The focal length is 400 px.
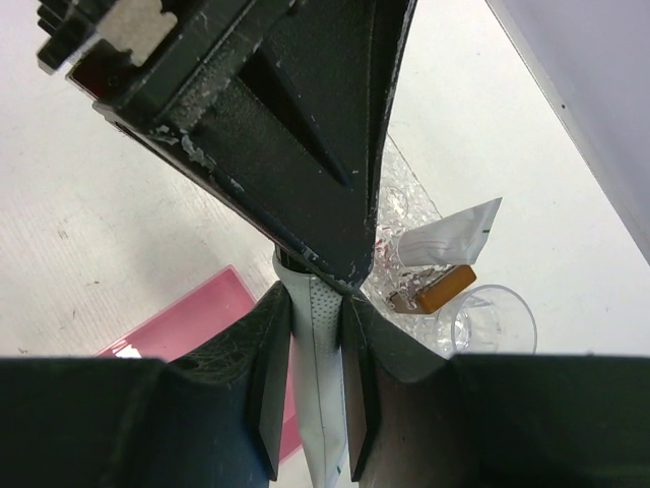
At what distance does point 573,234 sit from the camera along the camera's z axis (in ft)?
1.587

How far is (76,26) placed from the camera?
6.1 cm

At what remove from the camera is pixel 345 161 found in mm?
100

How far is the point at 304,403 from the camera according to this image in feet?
0.472

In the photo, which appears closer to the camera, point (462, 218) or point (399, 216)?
point (462, 218)

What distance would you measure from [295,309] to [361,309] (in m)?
0.026

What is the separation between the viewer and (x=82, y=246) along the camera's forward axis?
36.2 cm

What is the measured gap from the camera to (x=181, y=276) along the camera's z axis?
377mm

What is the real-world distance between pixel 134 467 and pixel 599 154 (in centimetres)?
63.5

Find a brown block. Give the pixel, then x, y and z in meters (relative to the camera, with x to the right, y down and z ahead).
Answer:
(445, 288), at (0.106, 0.039, 0.345)

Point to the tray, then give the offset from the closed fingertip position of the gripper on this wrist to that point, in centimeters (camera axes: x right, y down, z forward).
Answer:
(401, 208), offset (8.8, -5.5, 28.2)

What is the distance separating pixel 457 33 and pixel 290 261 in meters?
0.493

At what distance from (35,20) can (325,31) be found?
448 mm

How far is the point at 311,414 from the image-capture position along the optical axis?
14.5 centimetres

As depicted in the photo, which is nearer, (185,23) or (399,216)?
(185,23)

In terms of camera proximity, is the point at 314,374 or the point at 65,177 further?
the point at 65,177

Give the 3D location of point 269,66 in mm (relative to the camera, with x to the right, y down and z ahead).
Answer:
(-10, -32, 73)

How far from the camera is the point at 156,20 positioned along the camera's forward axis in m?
0.057

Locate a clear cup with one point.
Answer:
(495,317)

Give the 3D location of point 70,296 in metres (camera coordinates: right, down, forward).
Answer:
(-0.225, 0.048, 0.354)
